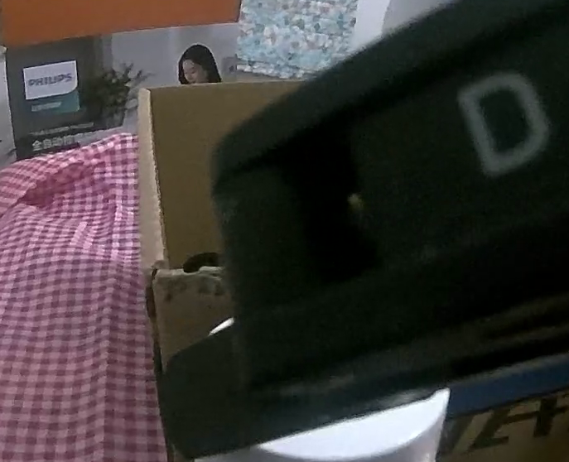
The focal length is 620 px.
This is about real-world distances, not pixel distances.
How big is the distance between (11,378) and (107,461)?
80 millimetres

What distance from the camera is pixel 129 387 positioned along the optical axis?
0.278m

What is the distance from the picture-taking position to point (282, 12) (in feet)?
5.934

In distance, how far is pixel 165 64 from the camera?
3.791ft

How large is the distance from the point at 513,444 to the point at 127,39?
107.5 centimetres

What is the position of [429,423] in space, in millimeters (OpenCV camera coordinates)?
(25, 32, 100)

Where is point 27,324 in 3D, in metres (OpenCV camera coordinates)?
(-0.142, 0.047, 0.320)

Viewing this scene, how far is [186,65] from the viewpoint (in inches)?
46.07

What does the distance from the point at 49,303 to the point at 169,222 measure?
0.085 meters

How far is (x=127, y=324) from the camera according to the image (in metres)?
0.324

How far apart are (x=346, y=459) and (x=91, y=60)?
3.706ft

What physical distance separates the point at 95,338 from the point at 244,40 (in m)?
1.643

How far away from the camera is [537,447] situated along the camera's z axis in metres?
0.204

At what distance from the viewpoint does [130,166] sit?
495 millimetres

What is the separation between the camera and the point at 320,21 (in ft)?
6.047

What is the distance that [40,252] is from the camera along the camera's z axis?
38.9 centimetres

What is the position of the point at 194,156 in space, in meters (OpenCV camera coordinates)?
(-0.051, -0.044, 0.354)
